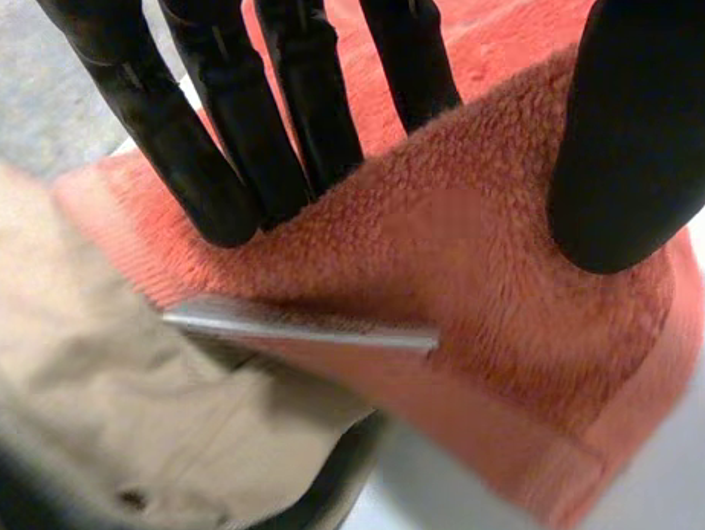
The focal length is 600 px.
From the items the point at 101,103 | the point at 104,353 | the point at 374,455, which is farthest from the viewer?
the point at 101,103

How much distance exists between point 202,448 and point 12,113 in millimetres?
474

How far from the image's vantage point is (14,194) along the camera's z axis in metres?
0.204

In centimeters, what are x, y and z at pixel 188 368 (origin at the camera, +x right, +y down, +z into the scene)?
(-4.7, 3.0, 17.6)

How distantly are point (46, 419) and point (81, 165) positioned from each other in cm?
44.2

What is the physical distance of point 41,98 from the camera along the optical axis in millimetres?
526

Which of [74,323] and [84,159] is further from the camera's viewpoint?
[84,159]

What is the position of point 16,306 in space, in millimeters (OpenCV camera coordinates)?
(-99, 12, 182)

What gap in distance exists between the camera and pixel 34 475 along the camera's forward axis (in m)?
0.111

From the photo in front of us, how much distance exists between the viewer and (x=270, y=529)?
0.461 ft

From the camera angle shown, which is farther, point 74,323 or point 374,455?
point 74,323

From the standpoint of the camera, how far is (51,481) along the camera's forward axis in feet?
0.364

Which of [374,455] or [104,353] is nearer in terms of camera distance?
[374,455]

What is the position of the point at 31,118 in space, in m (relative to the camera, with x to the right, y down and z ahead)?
(-0.274, -0.126, 0.525)

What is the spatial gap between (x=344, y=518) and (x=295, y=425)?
2.6 cm

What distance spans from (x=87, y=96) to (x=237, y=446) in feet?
1.590

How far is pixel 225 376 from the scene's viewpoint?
172mm

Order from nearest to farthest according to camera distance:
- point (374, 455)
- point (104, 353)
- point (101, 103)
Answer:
point (374, 455) < point (104, 353) < point (101, 103)

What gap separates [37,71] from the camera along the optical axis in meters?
0.519

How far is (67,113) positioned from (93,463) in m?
0.461

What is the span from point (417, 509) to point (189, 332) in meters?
0.088

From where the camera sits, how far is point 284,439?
149mm

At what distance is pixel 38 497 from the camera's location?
0.112 m
